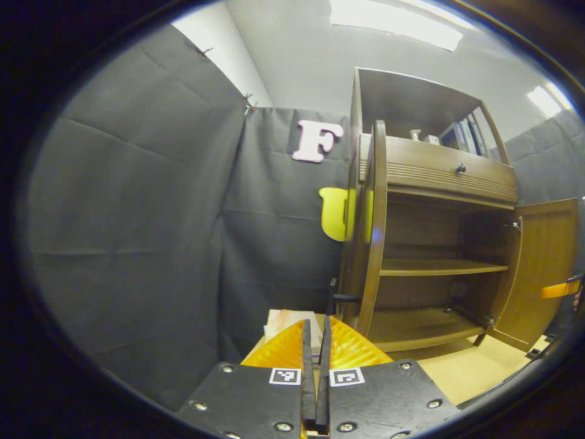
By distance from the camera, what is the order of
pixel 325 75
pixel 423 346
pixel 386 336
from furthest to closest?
pixel 325 75
pixel 386 336
pixel 423 346

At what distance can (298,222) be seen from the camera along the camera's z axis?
1.018 m

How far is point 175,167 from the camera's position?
66.2 centimetres

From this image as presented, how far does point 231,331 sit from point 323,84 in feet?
9.198

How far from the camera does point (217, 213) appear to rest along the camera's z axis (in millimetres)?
924

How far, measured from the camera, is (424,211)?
29.29 inches

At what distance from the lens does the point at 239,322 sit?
90.5 centimetres

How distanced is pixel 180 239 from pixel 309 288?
2.251ft

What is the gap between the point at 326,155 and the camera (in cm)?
106.9

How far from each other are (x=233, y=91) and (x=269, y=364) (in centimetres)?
140.2

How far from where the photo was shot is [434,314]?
24.01 inches

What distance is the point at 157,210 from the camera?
589 mm

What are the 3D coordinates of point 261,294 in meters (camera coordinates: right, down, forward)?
(-0.175, 0.450, 0.956)

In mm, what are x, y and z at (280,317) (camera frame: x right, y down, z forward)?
(-54, 418, 647)

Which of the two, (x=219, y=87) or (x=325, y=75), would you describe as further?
(x=325, y=75)

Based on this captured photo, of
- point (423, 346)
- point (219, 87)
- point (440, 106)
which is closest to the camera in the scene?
point (423, 346)

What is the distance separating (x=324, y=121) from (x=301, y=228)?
80.5cm

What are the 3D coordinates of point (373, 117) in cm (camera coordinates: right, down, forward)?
(41.7, -62.9, 85.3)

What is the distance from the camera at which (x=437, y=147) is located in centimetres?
42.2

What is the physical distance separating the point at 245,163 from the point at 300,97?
1.870 meters

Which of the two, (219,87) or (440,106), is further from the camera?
(219,87)

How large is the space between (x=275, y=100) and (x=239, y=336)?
294.7 cm

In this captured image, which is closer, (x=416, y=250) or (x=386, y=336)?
(x=386, y=336)
